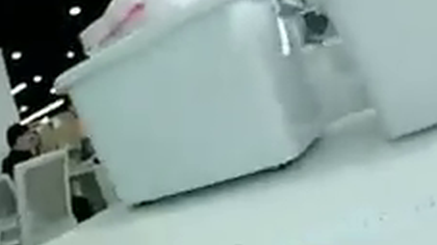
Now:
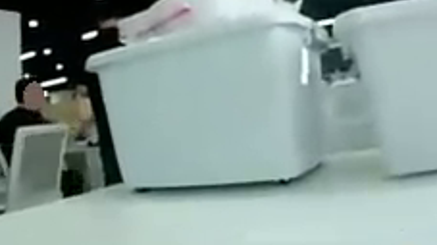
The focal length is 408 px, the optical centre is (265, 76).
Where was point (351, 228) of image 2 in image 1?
[359, 216]
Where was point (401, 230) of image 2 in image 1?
[417, 210]
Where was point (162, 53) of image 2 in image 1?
[127, 56]
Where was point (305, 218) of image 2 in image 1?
[306, 211]
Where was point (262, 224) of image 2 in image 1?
[261, 227]
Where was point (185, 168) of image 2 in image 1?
[178, 174]
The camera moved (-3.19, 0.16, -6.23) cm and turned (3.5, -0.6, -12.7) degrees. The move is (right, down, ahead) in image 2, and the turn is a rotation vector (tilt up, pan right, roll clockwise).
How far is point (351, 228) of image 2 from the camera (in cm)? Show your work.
Match in image 1: (359, 216)
Lens distortion: too large to triangulate
Depth by eye ~ 36.7 cm
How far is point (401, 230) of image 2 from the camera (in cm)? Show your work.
Match in image 1: (417, 210)
Lens distortion: too large to triangulate
Depth by eye ~ 33.1 cm
